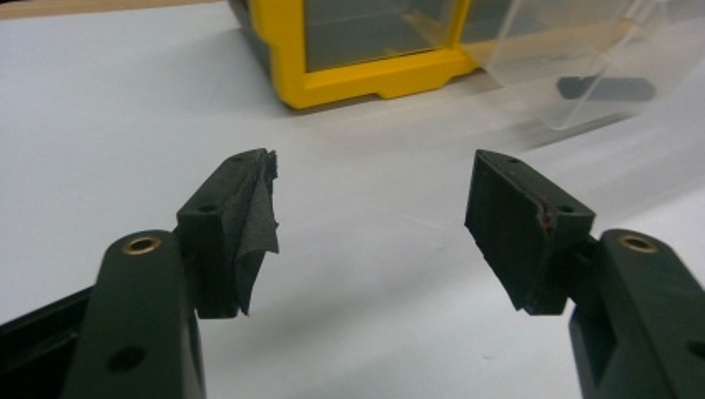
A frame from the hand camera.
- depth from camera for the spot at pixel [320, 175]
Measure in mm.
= 212
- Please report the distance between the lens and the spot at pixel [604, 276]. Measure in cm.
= 6.9
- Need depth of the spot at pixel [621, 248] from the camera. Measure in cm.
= 7.1
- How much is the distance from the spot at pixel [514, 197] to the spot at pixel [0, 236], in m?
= 0.224
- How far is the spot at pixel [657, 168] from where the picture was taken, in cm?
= 23.8
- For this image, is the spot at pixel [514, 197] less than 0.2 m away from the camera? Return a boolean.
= True
